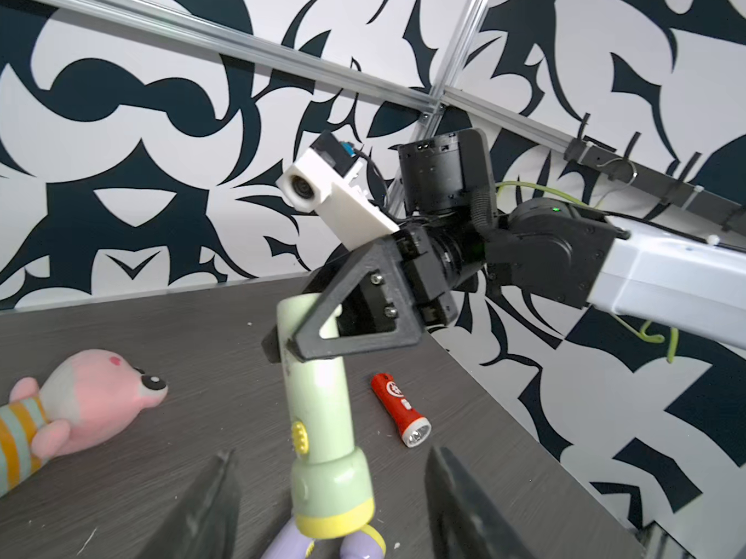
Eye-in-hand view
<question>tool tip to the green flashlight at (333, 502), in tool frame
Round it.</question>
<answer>right by 0 centimetres, then down by 11 centimetres, then forward by 6 centimetres</answer>
